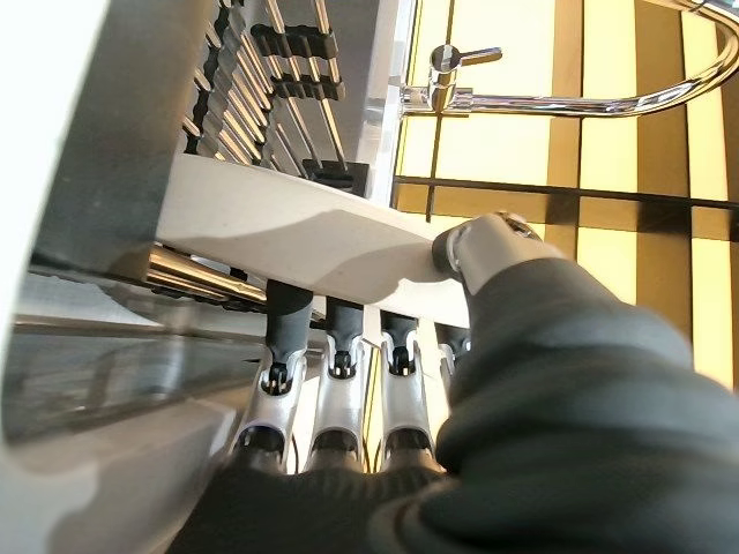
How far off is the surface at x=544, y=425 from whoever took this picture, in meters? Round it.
0.05 m
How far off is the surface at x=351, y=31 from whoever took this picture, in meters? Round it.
0.49 m
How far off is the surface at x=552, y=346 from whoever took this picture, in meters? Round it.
0.05 m
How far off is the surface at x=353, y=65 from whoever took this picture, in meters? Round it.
0.48 m
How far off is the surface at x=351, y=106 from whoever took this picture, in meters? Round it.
0.46 m
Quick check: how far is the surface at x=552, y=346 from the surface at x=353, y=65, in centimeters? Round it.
52 cm
